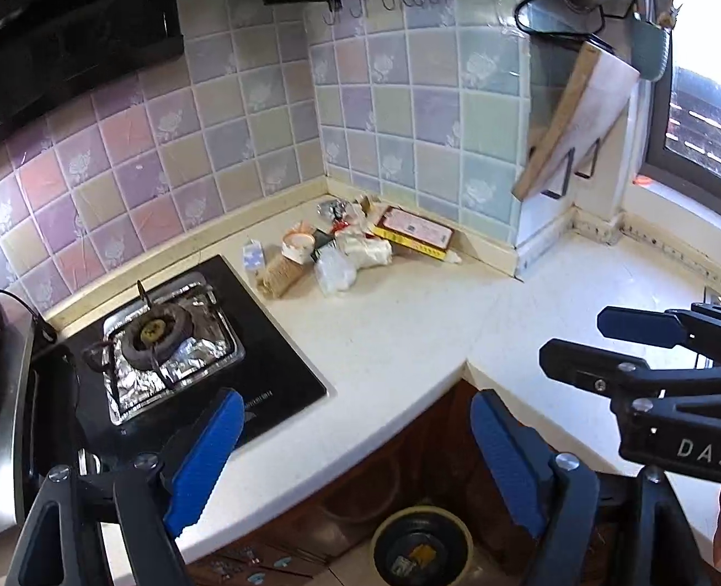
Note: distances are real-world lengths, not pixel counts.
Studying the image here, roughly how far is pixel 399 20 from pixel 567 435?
647mm

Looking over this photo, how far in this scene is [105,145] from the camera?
474 mm

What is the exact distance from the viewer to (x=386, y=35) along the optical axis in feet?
1.537

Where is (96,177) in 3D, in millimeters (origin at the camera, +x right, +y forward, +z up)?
(-514, 491, 230)

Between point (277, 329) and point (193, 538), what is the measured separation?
0.307 meters

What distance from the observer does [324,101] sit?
0.692 m

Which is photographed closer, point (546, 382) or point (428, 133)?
point (546, 382)

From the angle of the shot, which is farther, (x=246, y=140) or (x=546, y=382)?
(x=246, y=140)

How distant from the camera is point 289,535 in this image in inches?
16.70

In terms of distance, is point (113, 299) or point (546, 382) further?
point (113, 299)

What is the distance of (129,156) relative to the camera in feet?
1.709

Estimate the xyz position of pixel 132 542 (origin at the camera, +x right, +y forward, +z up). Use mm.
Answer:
(-48, 45, -52)

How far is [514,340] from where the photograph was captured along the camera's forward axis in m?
0.426

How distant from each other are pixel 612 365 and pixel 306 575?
93.4 centimetres

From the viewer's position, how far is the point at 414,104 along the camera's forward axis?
51.7cm

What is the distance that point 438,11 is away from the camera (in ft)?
1.225

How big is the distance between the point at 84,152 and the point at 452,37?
674 millimetres
